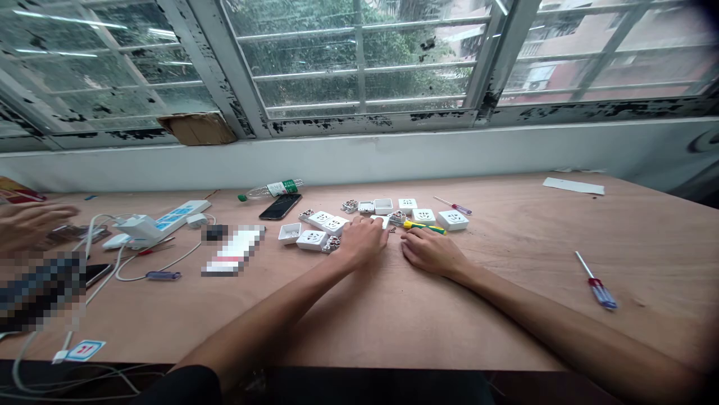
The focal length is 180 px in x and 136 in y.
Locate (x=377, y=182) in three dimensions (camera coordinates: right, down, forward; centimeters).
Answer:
(7.3, -10.9, 69.3)

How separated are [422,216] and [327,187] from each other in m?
0.399

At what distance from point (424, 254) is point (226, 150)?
2.544ft

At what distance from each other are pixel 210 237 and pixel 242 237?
0.112m

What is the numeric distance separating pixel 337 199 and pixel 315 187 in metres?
0.163

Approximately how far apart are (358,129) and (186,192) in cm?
79.2

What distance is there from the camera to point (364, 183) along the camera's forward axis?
691 mm

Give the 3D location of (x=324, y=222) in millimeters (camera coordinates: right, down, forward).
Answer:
(-86, 65, 445)

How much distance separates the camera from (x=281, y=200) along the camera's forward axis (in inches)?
25.53

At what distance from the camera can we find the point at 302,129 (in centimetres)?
63.9

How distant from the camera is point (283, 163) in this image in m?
0.663

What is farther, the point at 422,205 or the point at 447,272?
the point at 422,205

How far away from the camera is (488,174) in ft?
2.210

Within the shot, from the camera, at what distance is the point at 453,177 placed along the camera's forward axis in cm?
68.0

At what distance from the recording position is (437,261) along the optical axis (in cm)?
30.3

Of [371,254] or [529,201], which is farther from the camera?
[529,201]

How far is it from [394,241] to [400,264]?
7.0 cm

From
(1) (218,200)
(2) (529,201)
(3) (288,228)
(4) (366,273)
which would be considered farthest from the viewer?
(1) (218,200)

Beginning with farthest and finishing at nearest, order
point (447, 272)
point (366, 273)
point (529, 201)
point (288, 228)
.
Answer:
point (529, 201)
point (288, 228)
point (366, 273)
point (447, 272)

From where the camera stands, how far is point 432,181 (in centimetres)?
66.3

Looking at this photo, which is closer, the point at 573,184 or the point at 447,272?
the point at 447,272

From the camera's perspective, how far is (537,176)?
2.104 ft

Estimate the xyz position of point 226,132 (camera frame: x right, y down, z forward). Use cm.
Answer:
(-46.2, -32.7, 61.6)
